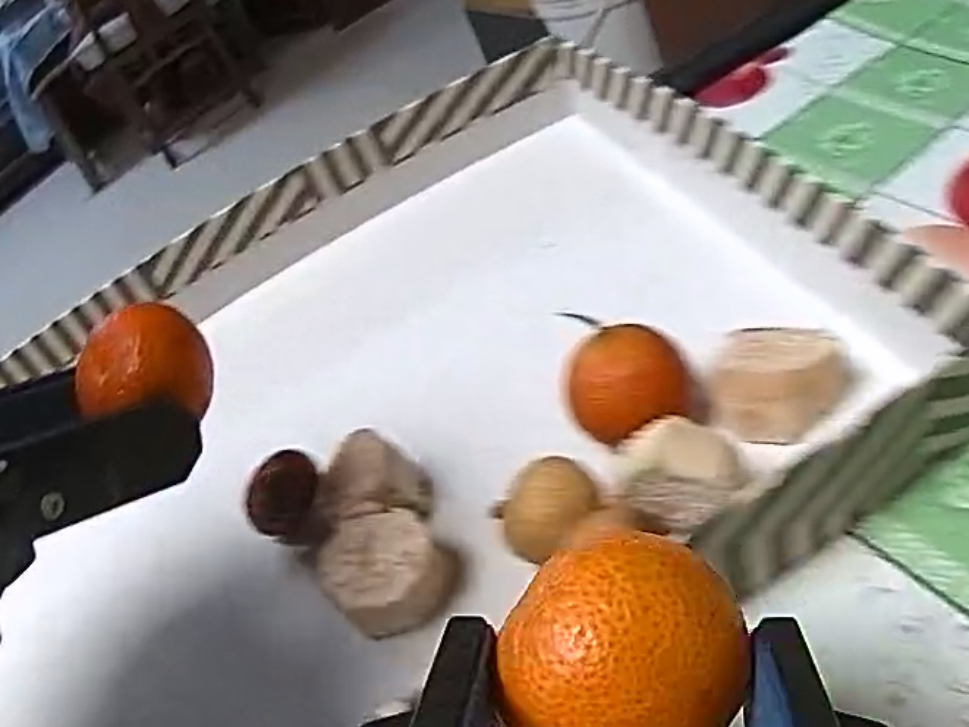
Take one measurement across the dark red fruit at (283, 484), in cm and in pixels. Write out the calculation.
Actual span ≈ 2.6 cm
Opposite edges: (280, 543), (285, 448)
Span in the image = √((285 - 280)² + (543 - 448)²) = 95 px
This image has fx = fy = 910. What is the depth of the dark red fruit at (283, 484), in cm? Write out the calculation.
Distance from the camera = focal length · actual span / span in the image = 910 · 2.6 / 95 = 24.9 cm
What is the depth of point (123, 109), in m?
2.872
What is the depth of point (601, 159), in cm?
32.7
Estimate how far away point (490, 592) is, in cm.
21.2
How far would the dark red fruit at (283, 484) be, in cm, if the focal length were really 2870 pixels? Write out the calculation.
Distance from the camera = focal length · actual span / span in the image = 2870 · 2.6 / 95 = 78.5 cm
